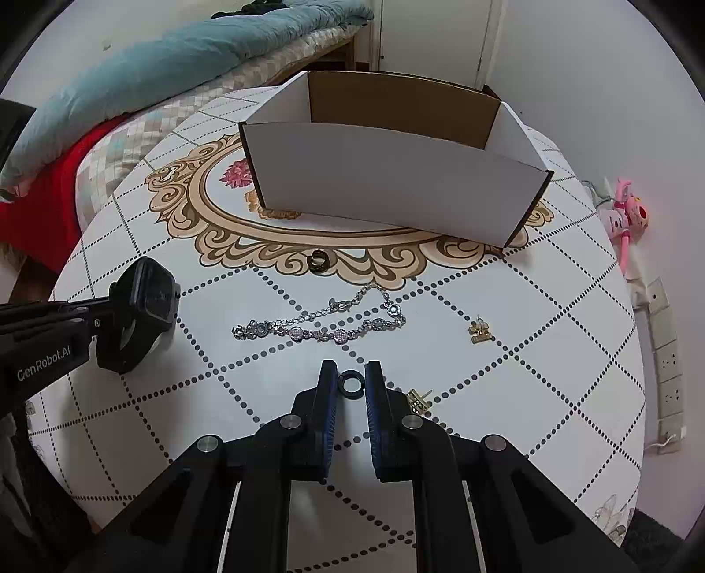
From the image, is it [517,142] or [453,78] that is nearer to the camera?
[517,142]

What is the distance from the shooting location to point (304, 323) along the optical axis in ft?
0.455

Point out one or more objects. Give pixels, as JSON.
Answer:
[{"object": "small dark metal ring", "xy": [351, 382]}, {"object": "silver link bracelet", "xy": [317, 329]}]

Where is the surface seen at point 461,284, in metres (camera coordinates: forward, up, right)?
(0.151, 0.009, 0.066)

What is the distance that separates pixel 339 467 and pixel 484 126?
0.269m

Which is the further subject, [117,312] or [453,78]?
[453,78]

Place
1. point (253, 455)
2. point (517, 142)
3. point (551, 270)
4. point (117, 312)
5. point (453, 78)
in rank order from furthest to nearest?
point (453, 78)
point (551, 270)
point (517, 142)
point (117, 312)
point (253, 455)

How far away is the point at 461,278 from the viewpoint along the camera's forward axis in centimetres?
15.3

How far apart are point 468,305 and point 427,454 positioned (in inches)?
4.08

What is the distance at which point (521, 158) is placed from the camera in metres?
0.135

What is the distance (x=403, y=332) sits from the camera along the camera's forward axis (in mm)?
137

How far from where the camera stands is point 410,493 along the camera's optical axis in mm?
99

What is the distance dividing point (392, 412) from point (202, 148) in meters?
0.302

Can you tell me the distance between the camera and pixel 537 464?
0.327 ft

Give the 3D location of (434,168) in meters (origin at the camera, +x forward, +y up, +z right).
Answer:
(0.125, 0.068, 0.044)

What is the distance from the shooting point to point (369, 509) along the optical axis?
0.314ft

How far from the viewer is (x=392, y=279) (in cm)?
15.1

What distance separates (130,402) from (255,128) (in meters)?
0.172
